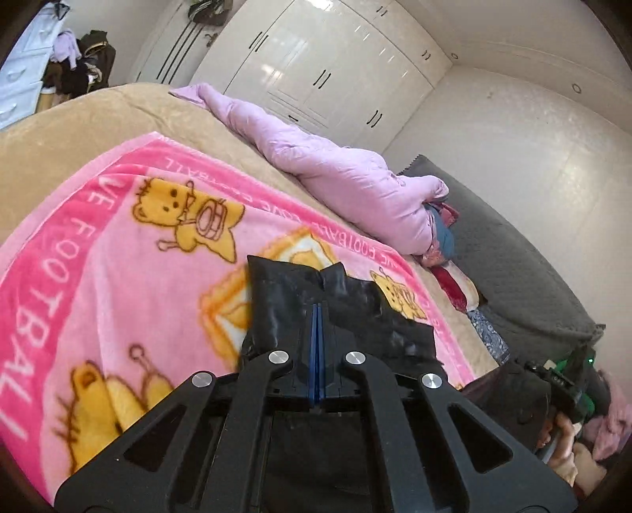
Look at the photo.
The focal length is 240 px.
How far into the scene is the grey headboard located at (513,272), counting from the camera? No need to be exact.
About 1.14 m.
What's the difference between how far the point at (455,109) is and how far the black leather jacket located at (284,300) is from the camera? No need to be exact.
About 1.74 m.
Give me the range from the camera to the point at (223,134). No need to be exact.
About 0.92 m.
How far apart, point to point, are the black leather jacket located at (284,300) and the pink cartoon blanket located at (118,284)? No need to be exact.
About 0.22 m.
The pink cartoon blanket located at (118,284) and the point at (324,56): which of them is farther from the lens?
The point at (324,56).
